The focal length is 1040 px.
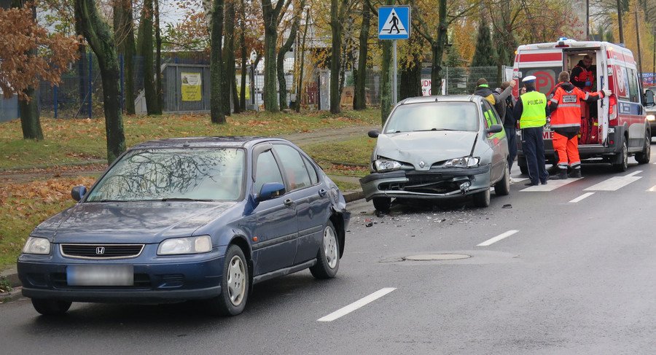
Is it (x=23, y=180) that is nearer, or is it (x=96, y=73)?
(x=23, y=180)

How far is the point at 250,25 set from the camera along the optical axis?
145 ft

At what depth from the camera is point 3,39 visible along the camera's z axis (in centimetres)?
1486

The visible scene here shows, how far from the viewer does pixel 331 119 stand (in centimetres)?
3825

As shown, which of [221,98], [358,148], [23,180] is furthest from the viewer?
[221,98]

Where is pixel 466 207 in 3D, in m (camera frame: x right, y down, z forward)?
(2.17, 0.47, 16.34)

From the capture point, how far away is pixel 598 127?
2125 cm

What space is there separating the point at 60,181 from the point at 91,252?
9.42 m

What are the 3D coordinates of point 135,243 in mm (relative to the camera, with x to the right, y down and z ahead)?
(-1398, 476, 7570)

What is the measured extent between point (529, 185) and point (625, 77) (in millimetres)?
4510

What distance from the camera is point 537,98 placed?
19.5m

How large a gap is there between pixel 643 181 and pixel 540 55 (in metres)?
3.68

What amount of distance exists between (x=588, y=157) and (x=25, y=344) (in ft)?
55.4

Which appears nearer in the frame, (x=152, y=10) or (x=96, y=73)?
(x=152, y=10)

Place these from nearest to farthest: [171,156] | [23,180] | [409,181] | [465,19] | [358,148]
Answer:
[171,156] < [409,181] < [23,180] < [358,148] < [465,19]

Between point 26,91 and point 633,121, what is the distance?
1312cm

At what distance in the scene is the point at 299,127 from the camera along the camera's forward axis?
33.0 meters

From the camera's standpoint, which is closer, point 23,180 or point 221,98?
point 23,180

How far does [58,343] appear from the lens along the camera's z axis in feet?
23.9

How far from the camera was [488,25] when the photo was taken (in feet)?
218

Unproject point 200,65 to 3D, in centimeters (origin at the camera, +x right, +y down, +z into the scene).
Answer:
(-595, -519, 4856)

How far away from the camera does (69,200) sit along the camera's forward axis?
575 inches

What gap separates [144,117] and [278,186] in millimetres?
26264
